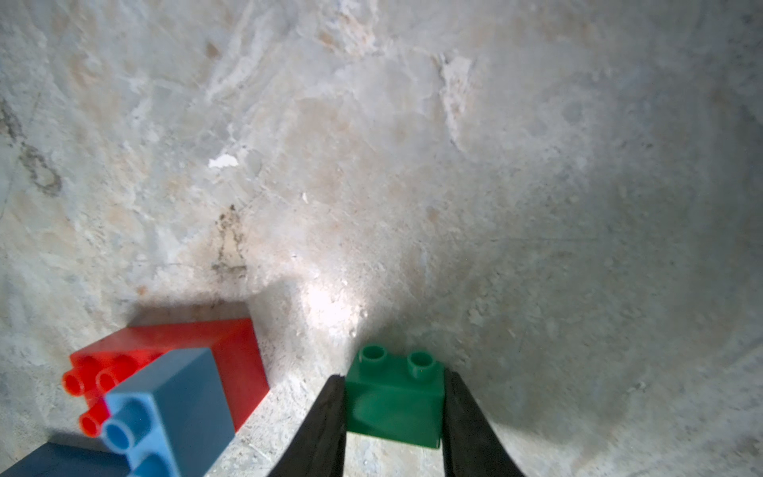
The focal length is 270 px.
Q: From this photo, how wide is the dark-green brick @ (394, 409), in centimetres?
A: 3.0 cm, roughly.
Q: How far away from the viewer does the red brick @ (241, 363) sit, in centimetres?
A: Depth: 9.5 cm.
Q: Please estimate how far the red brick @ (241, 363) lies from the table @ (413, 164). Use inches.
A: approx 3.4 in
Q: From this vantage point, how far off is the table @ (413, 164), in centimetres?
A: Roughly 8.1 cm from the viewpoint.
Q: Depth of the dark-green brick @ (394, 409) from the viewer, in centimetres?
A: 8.2 cm, roughly.
